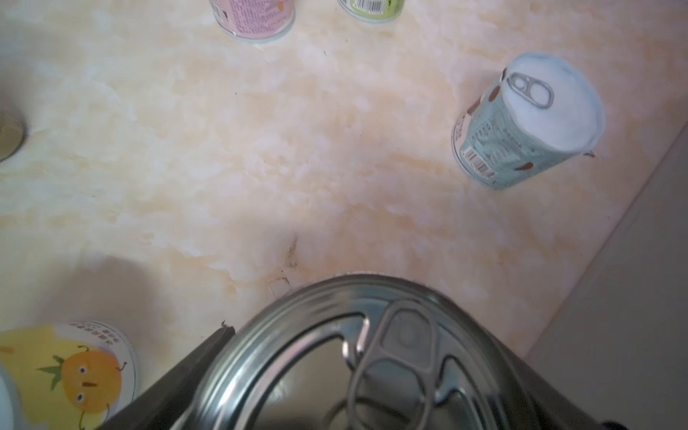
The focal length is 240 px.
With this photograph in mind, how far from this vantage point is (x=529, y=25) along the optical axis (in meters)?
0.28

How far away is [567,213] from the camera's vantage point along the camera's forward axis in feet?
0.69

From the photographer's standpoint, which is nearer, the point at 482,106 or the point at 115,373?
the point at 115,373

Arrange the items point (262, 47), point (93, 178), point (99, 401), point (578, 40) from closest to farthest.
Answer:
point (99, 401) → point (93, 178) → point (262, 47) → point (578, 40)

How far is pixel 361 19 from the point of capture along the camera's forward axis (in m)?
0.24

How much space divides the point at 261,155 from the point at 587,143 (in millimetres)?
224

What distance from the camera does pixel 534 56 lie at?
0.564ft

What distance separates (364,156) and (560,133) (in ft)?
0.43

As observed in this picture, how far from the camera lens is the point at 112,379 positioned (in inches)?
4.80

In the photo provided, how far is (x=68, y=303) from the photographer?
0.14m

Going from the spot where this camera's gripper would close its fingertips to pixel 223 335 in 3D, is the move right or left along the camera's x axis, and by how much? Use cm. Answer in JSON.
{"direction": "left", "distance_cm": 4.5}

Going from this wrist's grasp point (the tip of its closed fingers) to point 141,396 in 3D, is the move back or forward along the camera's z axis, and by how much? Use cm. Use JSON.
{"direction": "back", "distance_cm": 3.3}

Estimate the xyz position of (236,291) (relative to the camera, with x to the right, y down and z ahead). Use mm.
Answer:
(-73, 53, 158)

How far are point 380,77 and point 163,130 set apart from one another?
0.18 m

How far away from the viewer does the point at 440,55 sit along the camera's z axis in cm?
24.4

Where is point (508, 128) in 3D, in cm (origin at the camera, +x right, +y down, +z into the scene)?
(10.8, -4.8, 16.1)

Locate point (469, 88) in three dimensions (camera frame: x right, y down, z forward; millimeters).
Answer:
(119, -107, 237)

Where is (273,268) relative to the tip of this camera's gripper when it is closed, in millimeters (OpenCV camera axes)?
(-50, -10, 71)

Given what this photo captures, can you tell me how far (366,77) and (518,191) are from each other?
16.5cm

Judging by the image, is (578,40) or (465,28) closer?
(465,28)

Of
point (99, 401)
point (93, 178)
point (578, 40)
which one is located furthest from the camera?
point (578, 40)

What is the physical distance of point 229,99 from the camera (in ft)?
0.65

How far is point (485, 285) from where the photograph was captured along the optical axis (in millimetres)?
181

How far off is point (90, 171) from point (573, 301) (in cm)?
36.6

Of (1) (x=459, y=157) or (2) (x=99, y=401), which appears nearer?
(2) (x=99, y=401)

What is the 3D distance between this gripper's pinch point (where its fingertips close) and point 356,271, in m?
0.08

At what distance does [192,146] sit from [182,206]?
4.4cm
